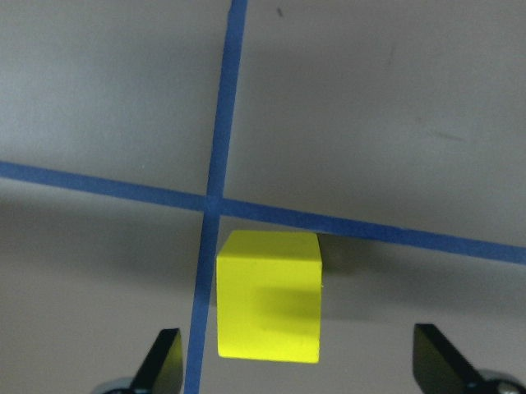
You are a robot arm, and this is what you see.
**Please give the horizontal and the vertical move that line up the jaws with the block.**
left by 0.4 inches and up by 1.0 inches

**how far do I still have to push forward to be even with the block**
0.4 inches

